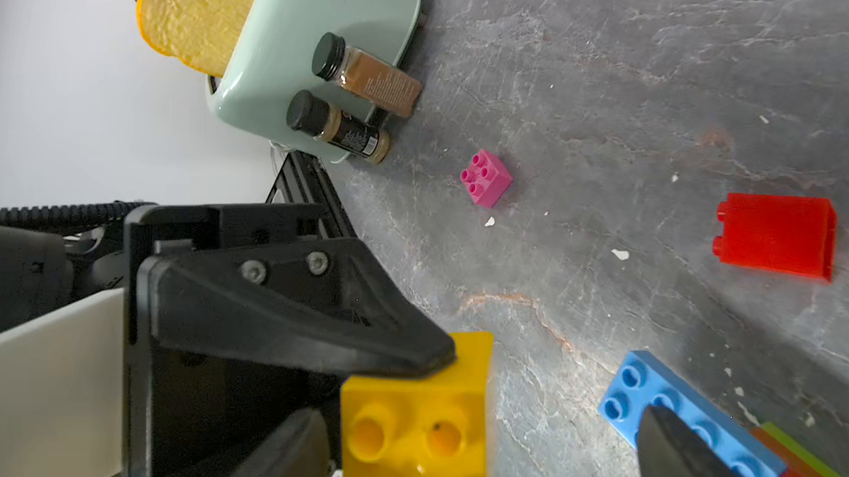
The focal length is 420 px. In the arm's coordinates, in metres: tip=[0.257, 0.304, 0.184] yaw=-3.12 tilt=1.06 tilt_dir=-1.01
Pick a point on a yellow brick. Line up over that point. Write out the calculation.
Yellow brick: pixel (414, 424)
Going straight down, the gripper lands at: (483, 429)
Offset right in the image ≈ -0.008 m
Offset up in the image ≈ 0.001 m
Image right, in the arm's axes = (cos(yaw), sin(yaw)) = (cos(-3.12), sin(-3.12)) = (-1.000, -0.022)
Image up, in the arm's axes = (-sin(yaw), cos(yaw)) = (0.022, -1.000)
Move = offset right × image right + offset up × image up = -0.008 × (-1.000, -0.022) + 0.001 × (0.022, -1.000) = (0.008, -0.001) m
New position = tip + move = (0.257, 0.304) + (0.008, -0.001) = (0.265, 0.303) m
Length of the move = √(0.008² + (-0.001)²) = 0.008 m
Lined up already (within 0.02 m)? 0.008 < 0.02, so yes
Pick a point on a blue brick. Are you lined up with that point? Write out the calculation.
Blue brick: pixel (646, 385)
Going straight down, the gripper lands at: (483, 429)
Offset right in the image ≈ -0.011 m (measured parallel to the ground, though from here the point appears right of the landing spot)
Offset up in the image ≈ 0.007 m
Image right, in the arm's axes = (cos(yaw), sin(yaw)) = (cos(-3.12), sin(-3.12)) = (-1.000, -0.022)
Image up, in the arm's axes = (-sin(yaw), cos(yaw)) = (0.022, -1.000)
Move = offset right × image right + offset up × image up = -0.011 × (-1.000, -0.022) + 0.007 × (0.022, -1.000) = (0.011, -0.007) m
New position = tip + move = (0.257, 0.304) + (0.011, -0.007) = (0.268, 0.297) m
Length of the move = √(0.011² + (-0.007)²) = 0.013 m
Lined up (within 0.02 m)? 0.013 < 0.02, so yes
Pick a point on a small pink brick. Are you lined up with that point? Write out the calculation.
Small pink brick: pixel (486, 180)
Going straight down, the gripper lands at: (483, 429)
Offset right in the image ≈ -0.136 m
Offset up in the image ≈ 0.143 m
Image right, in the arm's axes = (cos(yaw), sin(yaw)) = (cos(-3.12), sin(-3.12)) = (-1.000, -0.022)
Image up, in the arm's axes = (-sin(yaw), cos(yaw)) = (0.022, -1.000)
Move = offset right × image right + offset up × image up = -0.136 × (-1.000, -0.022) + 0.143 × (0.022, -1.000) = (0.139, -0.140) m
New position = tip + move = (0.257, 0.304) + (0.139, -0.140) = (0.396, 0.164) m
Length of the move = √(0.139² + (-0.140)²) = 0.197 m
Lined up (within 0.02 m)? 0.197 ≥ 0.02, so no
